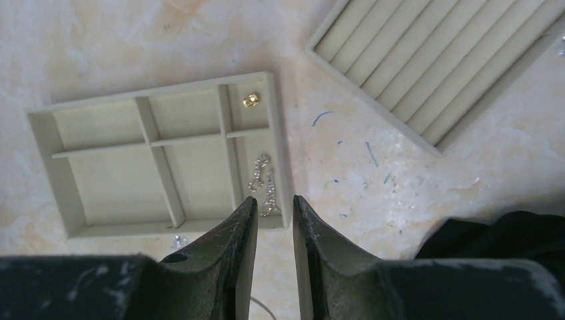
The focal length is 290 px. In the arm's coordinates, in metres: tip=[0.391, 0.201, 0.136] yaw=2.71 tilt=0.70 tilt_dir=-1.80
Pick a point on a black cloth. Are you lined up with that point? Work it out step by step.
Black cloth: at (506, 233)
Where the gripper would land if it went straight down: (297, 161)
Error right in the picture: about 0.172 m
Error up in the picture: about -0.048 m
Picture right, in the arm's axes = (cos(yaw), sin(yaw)) = (cos(2.71), sin(2.71)) = (-0.908, 0.418)
Picture up, in the arm's axes = (-sin(yaw), cos(yaw)) = (-0.418, -0.908)
Move = error right * picture right + error up * picture up = 0.172 * (-0.908, 0.418) + (-0.048) * (-0.418, -0.908) = (-0.136, 0.115) m
New position = tip + move = (0.391, 0.201) + (-0.136, 0.115) = (0.255, 0.316) m
Length of the move = sqrt((-0.136)^2 + 0.115^2) = 0.178 m
Lined up (within 0.02 m)? 0.178 >= 0.02, so no
